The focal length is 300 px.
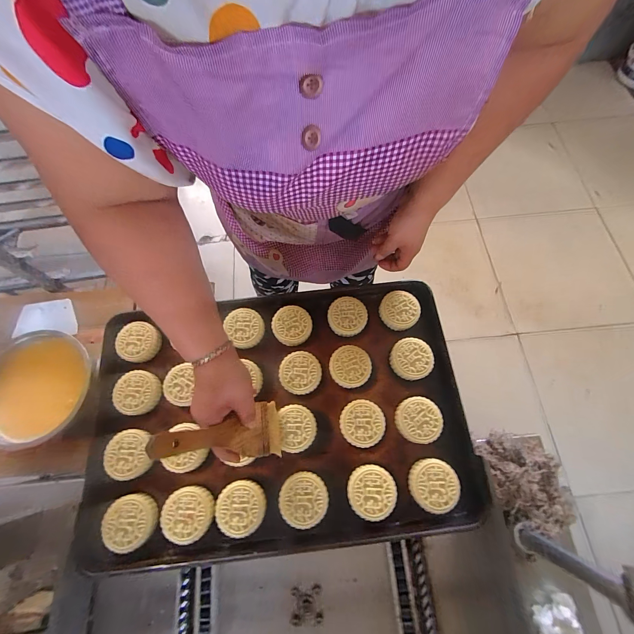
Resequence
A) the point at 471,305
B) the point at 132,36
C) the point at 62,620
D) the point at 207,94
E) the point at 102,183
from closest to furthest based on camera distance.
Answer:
the point at 132,36 → the point at 207,94 → the point at 102,183 → the point at 62,620 → the point at 471,305

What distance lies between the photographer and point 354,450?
19.36 inches

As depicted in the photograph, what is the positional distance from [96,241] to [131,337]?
26.6cm

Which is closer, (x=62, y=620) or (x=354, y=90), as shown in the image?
(x=354, y=90)

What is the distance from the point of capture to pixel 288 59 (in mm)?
182

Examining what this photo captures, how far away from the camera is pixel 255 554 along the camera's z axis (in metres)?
0.420

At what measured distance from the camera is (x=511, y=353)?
1319mm

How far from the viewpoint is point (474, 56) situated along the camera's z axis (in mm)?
191

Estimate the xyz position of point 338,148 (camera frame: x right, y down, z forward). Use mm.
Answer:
(18, -137, 239)

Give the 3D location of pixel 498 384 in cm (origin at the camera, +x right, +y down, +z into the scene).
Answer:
(81.1, 30.0, 131.5)

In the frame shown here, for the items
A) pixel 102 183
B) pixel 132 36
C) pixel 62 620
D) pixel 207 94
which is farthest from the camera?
pixel 62 620

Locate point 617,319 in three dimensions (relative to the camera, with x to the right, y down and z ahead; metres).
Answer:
(1.294, 0.012, 1.268)

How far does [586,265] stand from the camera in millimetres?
1458

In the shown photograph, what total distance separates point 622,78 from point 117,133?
9.121 ft

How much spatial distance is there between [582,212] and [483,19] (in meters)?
1.970

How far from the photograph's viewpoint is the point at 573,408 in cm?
112.5

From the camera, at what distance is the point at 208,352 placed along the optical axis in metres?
0.360

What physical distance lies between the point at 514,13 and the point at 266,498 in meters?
0.571

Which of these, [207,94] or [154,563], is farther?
[154,563]

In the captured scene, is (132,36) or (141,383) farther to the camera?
(141,383)

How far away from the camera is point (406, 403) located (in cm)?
48.9

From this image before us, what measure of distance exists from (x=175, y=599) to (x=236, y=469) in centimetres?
19.5

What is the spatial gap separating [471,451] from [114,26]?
23.29 inches
